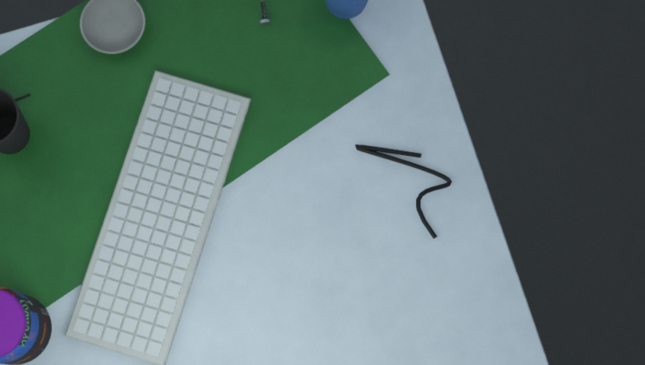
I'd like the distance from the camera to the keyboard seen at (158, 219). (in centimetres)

146 centimeters

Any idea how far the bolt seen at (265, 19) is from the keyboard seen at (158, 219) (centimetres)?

30 centimeters

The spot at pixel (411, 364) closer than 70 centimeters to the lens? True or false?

False

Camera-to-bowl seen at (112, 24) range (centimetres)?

152 centimeters

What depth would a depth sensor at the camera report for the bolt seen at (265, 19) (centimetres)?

151 centimeters

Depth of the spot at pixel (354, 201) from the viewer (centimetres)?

149 centimeters

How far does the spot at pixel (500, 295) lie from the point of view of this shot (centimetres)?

147 centimeters

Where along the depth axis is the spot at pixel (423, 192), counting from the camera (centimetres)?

148 centimeters

